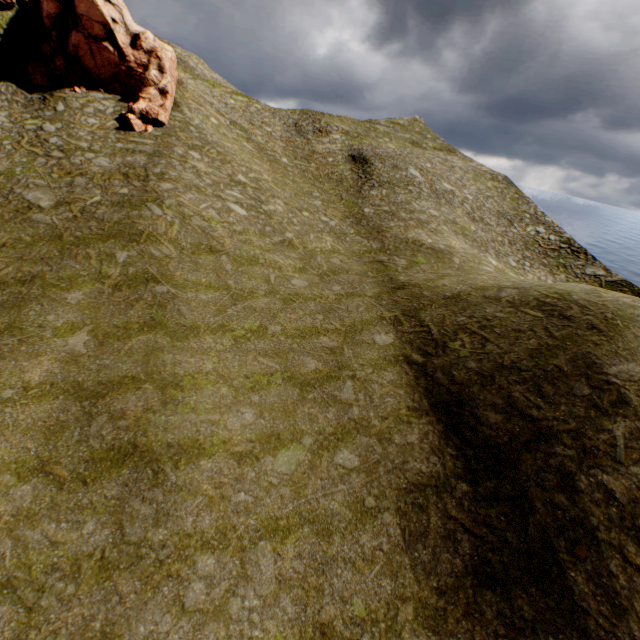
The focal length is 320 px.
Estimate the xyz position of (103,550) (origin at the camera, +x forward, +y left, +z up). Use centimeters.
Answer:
(1032, 698, -743)

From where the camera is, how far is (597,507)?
1116 cm

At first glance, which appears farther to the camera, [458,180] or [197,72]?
[197,72]

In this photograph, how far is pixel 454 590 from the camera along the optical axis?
35.9 ft

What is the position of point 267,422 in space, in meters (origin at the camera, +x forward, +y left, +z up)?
(14.07, 2.31, -4.51)

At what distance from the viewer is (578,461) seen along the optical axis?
1187 cm

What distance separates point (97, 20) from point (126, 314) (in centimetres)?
2588

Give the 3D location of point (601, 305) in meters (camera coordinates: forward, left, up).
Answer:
(15.69, -13.80, 0.71)

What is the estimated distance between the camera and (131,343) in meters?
15.1

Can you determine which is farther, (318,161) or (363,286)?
(318,161)

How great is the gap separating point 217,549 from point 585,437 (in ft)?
46.3

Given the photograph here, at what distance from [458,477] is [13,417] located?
56.7ft

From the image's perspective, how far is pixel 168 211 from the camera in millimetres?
20719

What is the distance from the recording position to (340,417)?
14844mm

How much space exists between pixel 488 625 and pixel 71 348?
750 inches

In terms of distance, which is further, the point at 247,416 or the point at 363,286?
the point at 363,286

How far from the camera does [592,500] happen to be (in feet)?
36.9

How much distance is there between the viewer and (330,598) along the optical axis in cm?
1078

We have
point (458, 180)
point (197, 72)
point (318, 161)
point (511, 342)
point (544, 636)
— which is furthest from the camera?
point (197, 72)

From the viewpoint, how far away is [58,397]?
12.9m

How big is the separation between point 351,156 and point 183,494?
40802mm

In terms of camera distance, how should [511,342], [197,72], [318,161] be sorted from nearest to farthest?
1. [511,342]
2. [318,161]
3. [197,72]

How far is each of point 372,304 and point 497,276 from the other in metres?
9.69
